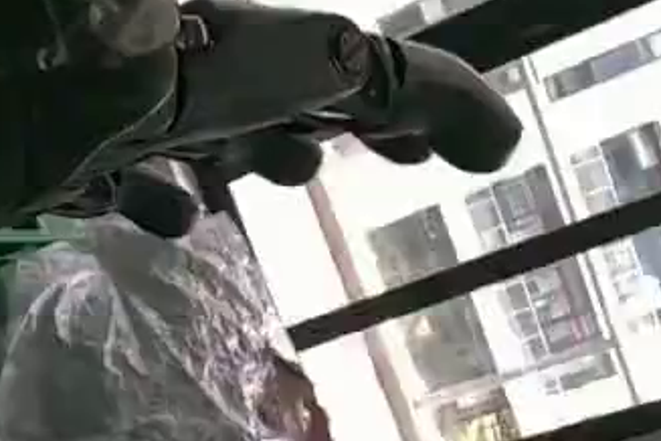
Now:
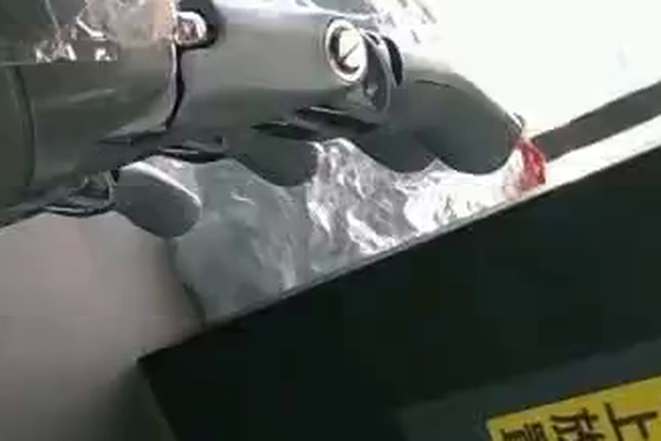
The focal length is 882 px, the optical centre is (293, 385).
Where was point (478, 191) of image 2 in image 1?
out of view
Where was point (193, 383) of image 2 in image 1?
out of view
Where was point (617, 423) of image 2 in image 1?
out of view
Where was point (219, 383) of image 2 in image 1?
out of view
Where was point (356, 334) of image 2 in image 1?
out of view
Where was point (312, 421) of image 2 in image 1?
out of view
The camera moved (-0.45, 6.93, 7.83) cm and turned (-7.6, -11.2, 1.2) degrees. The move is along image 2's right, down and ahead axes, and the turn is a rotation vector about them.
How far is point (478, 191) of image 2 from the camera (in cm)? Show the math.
Same point in image 1: out of view, so can't triangulate
Depth by eye: about 43.5 cm
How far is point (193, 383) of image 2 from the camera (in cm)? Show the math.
Same point in image 1: out of view, so can't triangulate
Depth by eye: about 29.7 cm
